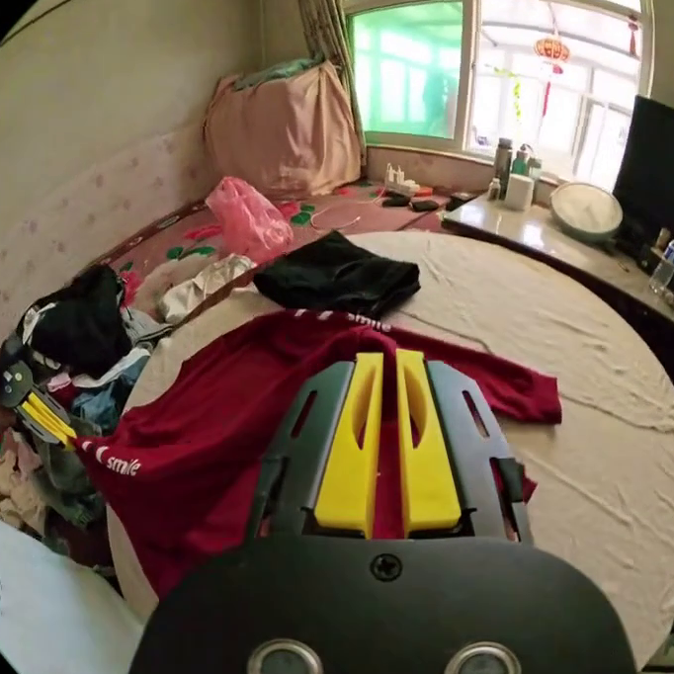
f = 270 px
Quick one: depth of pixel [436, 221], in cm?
Approximately 105 cm.
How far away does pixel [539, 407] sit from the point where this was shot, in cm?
Approximately 36 cm.
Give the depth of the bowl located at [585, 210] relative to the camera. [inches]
Approximately 29 in.
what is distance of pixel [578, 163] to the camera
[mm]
Approximately 2273 mm.
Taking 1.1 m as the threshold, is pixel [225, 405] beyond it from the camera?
No.
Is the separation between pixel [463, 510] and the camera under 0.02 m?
No.
